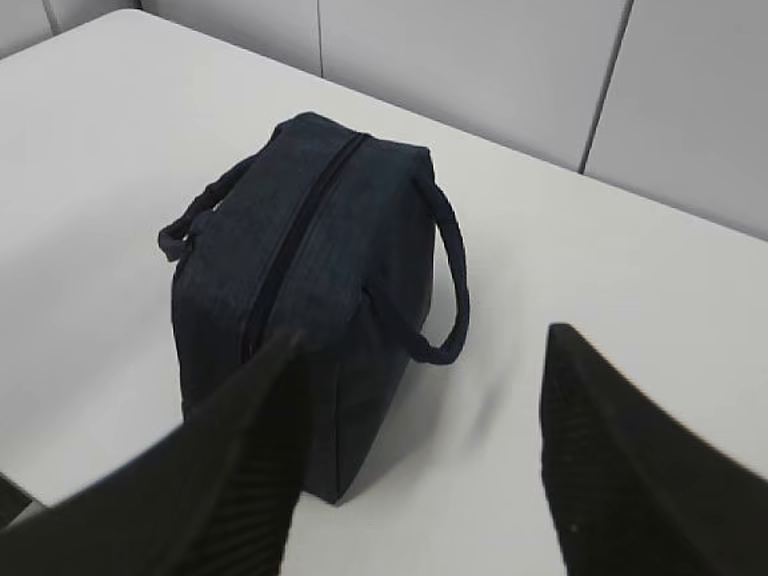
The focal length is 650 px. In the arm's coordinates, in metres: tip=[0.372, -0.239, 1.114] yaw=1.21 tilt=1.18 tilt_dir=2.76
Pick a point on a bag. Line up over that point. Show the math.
Bag: pixel (310, 240)
Spot straight below the gripper: below the image
Error right in the image ≈ -0.053 m
Error up in the image ≈ 0.197 m
Image right, in the arm's axes = (cos(yaw), sin(yaw)) = (cos(1.21), sin(1.21)) = (0.353, 0.936)
Image up, in the arm's axes = (-sin(yaw), cos(yaw)) = (-0.936, 0.353)
Move = error right * image right + error up * image up = -0.053 * (0.353, 0.936) + 0.197 * (-0.936, 0.353) = (-0.203, 0.020) m
Target = tip + move = (0.372, -0.239) + (-0.203, 0.020) = (0.169, -0.219) m
Length of the move = sqrt((-0.203)^2 + 0.020^2) = 0.204 m
Lined up already (within 0.02 m)? 0.204 >= 0.02, so no
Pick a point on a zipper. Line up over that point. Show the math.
Zipper: pixel (259, 316)
Spot straight below the gripper: below the image
Error right in the image ≈ -0.077 m
Error up in the image ≈ 0.153 m
Image right, in the arm's axes = (cos(yaw), sin(yaw)) = (cos(1.21), sin(1.21)) = (0.353, 0.936)
Image up, in the arm's axes = (-sin(yaw), cos(yaw)) = (-0.936, 0.353)
Move = error right * image right + error up * image up = -0.077 * (0.353, 0.936) + 0.153 * (-0.936, 0.353) = (-0.170, -0.018) m
Target = tip + move = (0.372, -0.239) + (-0.170, -0.018) = (0.202, -0.257) m
Length of the move = sqrt((-0.170)^2 + (-0.018)^2) = 0.171 m
Lined up already (within 0.02 m)? 0.171 >= 0.02, so no
